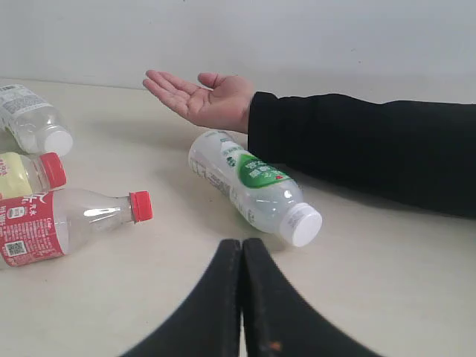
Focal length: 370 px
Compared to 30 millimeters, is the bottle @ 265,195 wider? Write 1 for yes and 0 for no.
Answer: 1
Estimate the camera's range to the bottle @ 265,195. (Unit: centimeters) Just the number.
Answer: 36.1
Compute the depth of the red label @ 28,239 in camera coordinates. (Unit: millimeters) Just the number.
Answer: 317
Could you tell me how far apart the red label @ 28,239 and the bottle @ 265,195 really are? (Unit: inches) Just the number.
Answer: 8.4
